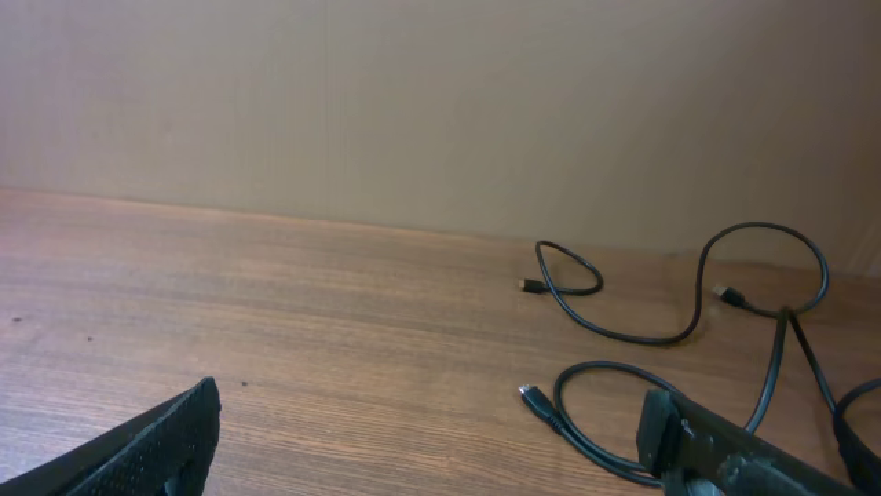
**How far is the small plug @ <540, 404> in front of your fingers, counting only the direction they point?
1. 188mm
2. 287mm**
1.

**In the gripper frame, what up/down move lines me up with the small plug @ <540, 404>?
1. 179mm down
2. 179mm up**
1.

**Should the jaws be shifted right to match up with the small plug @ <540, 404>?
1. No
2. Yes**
2.

